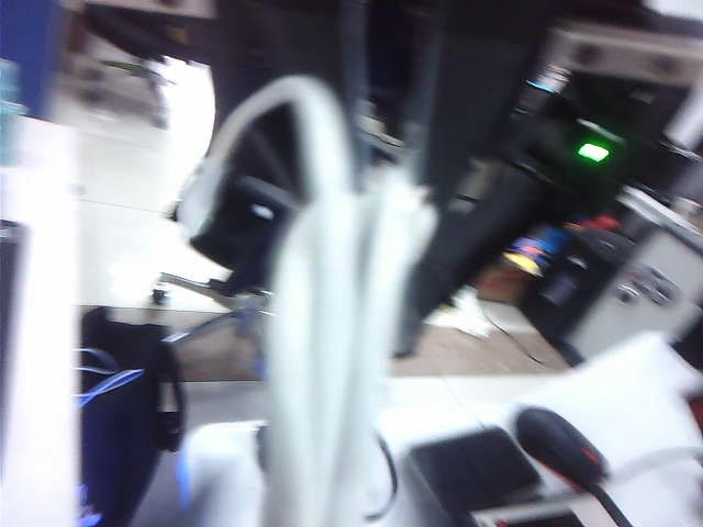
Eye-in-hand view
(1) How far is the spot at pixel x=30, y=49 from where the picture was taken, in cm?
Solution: about 184.0 centimetres
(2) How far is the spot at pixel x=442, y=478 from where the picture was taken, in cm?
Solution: about 47.3 centimetres
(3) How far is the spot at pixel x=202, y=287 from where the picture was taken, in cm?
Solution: about 163.4 centimetres
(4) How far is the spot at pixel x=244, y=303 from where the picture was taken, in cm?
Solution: about 153.5 centimetres
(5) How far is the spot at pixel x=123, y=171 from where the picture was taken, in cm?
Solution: about 208.8 centimetres
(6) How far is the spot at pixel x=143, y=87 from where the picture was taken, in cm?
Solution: about 279.7 centimetres
